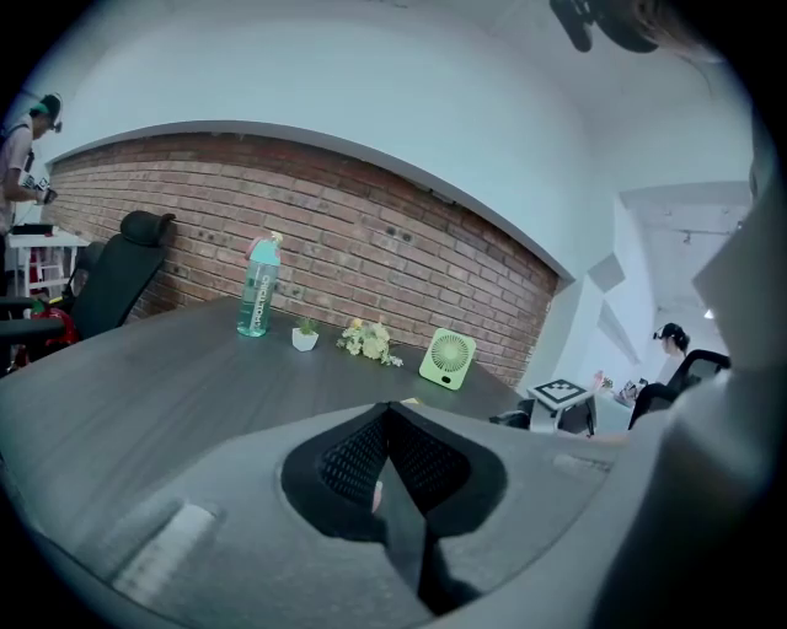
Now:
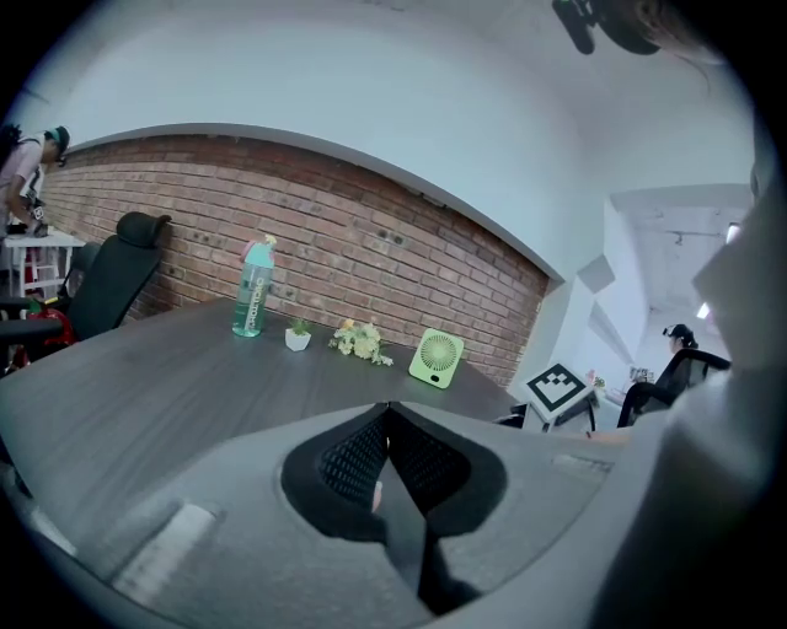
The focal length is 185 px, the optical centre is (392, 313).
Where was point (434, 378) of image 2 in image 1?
[445, 380]
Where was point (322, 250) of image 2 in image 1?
[329, 247]
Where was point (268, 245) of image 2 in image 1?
[274, 242]
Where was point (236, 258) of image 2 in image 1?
[241, 256]
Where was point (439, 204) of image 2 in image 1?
[448, 201]
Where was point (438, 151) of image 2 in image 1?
[447, 147]
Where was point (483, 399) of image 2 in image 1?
[493, 401]
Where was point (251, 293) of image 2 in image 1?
[256, 291]
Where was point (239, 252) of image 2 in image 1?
[244, 250]
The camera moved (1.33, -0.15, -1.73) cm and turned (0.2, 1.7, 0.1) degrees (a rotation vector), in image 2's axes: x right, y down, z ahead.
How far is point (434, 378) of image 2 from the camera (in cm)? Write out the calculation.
Same point in image 1: (445, 380)
Lens distortion: small
With the camera's turn undone = (445, 380) rotated by (-0.2, -1.7, -0.1) degrees = (439, 380)
Disparity in x = 439 − 434 = 5 px, too small to triangulate
Depth ≈ 55.7 cm
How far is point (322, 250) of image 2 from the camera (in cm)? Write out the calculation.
Same point in image 1: (329, 247)
Lens distortion: small
With the camera's turn undone = (329, 247) rotated by (-0.2, -1.7, -0.1) degrees = (323, 247)
Disparity in y = 247 − 250 = -3 px, too small to triangulate
Depth ≈ 70.7 cm
